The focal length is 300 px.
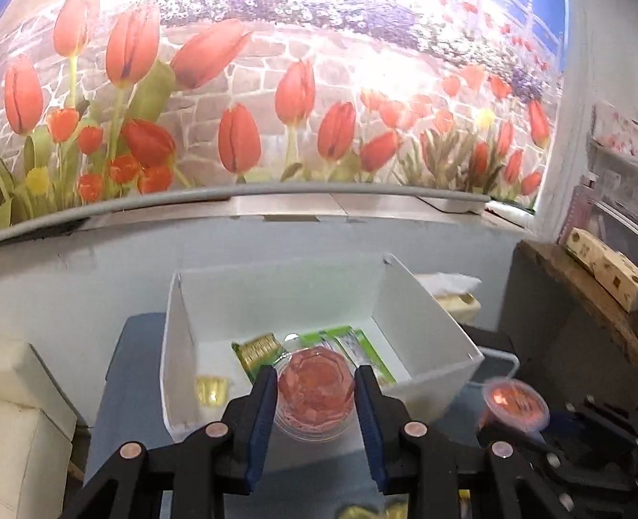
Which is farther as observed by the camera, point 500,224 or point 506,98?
point 500,224

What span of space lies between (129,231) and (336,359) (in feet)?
1.471

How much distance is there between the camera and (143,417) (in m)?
0.258

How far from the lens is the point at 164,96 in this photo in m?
0.312

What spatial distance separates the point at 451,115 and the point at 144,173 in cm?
51.1

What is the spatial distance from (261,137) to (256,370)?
0.313m

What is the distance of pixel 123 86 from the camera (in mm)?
281

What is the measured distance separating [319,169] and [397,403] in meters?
0.404

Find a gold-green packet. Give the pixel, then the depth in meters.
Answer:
(260, 351), 0.346 meters

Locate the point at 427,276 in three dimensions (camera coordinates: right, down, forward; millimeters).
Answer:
(146, 20, 377)

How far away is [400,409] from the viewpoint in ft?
0.278

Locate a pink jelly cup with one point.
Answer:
(315, 392)

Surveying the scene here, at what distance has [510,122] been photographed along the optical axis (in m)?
0.493

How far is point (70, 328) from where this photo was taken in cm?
45.2

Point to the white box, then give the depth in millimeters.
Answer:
(422, 312), 338 millimeters

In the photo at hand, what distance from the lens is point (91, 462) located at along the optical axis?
188 millimetres

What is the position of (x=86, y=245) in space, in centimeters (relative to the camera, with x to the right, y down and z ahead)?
(-40.5, -4.0, 39.7)

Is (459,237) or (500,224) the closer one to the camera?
(459,237)

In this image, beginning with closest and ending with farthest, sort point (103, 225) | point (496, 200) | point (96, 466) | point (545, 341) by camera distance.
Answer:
point (96, 466), point (103, 225), point (496, 200), point (545, 341)

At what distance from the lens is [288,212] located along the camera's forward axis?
0.483 meters
